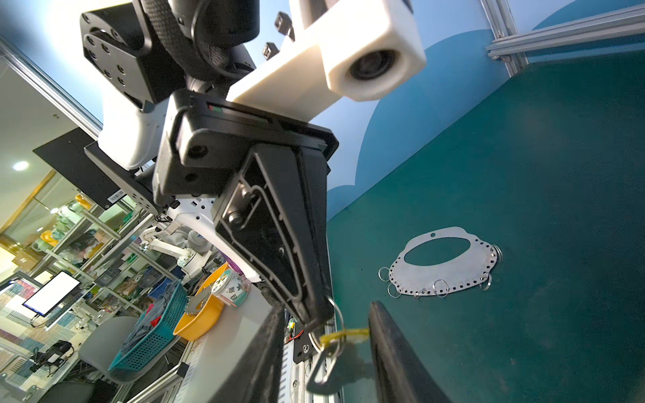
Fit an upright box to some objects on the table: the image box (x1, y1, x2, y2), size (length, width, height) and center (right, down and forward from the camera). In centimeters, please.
white perforated plate: [388, 227, 498, 296], [16.7, 8.7, 1.5], [18.4, 9.6, 37.8] cm

